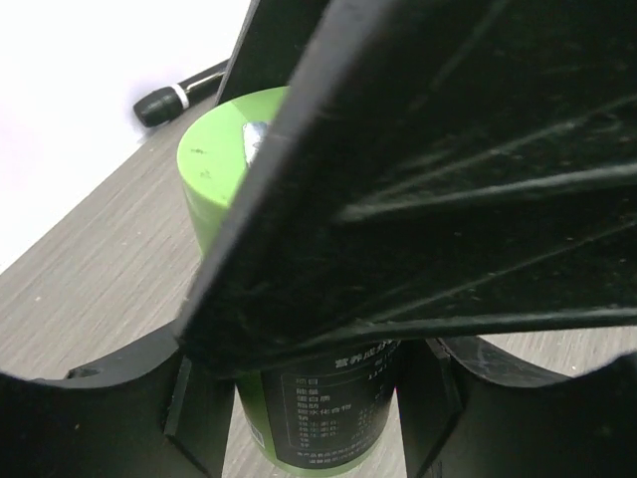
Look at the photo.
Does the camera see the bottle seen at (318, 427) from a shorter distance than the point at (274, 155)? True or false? false
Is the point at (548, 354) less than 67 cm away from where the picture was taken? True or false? true
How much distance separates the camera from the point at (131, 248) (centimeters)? That's 51.5 cm.
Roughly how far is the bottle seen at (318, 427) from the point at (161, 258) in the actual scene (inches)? My estimate is 17.2 in.
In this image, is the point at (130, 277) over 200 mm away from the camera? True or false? true
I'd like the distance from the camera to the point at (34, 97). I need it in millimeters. Maybe 499 mm.
